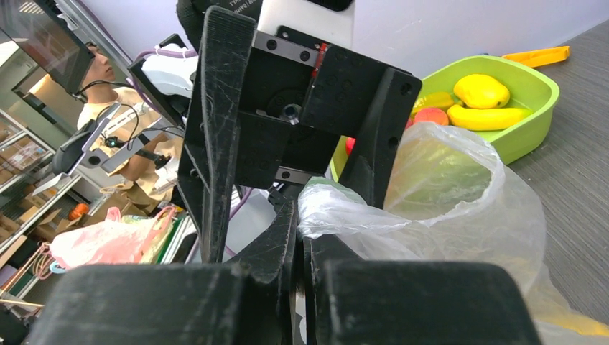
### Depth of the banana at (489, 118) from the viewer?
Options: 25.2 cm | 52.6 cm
52.6 cm

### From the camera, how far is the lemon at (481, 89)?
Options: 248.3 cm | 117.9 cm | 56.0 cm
56.0 cm

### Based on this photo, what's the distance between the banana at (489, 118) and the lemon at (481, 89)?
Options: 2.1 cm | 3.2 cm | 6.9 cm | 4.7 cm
6.9 cm

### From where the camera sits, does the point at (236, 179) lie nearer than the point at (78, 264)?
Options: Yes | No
Yes

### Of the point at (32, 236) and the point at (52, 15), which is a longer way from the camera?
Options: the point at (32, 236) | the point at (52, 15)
the point at (32, 236)

